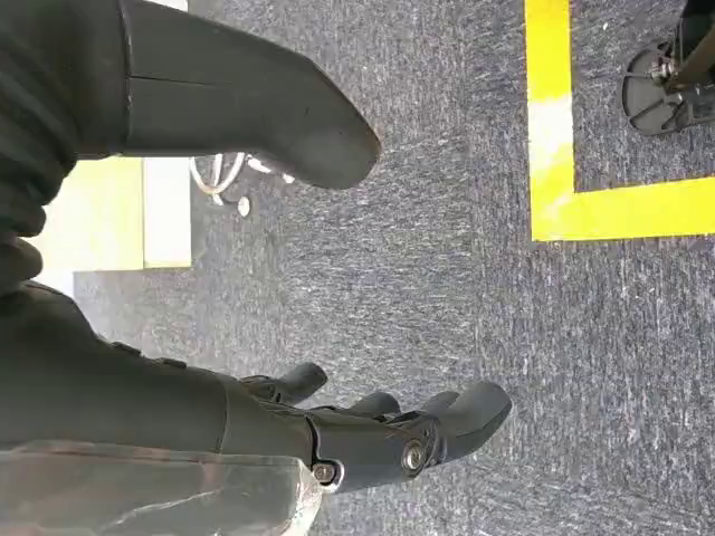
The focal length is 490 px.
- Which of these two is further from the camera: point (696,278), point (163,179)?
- Point (163,179).
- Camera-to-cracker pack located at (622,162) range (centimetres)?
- Can't see any cracker pack.
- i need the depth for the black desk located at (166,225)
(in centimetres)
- No black desk in this image.
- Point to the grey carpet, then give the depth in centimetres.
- (629,370), 56.0 cm
